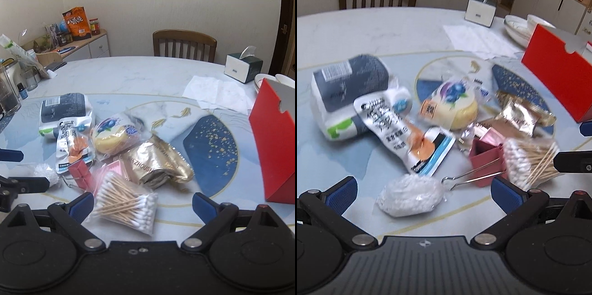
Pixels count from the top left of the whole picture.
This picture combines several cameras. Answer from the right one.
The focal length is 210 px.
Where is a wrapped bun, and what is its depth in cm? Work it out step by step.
Pixel: (449, 107)
Edges: (435, 124), (472, 89)
Span in the image = √((472 - 435)² + (124 - 89)²) = 51 px
Physical span ≈ 6.2 cm
Depth = focal length × physical span / span in the image = 210 × 6.2 / 51 = 25.5 cm
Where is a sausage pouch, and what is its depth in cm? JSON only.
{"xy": [399, 132], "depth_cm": 22.4}
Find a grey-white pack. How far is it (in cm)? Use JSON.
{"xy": [349, 98], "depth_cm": 21.6}
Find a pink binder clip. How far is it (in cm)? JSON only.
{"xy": [485, 162], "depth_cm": 19.3}
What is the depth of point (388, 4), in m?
1.07
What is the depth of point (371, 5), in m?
1.05
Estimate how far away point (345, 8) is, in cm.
99.5
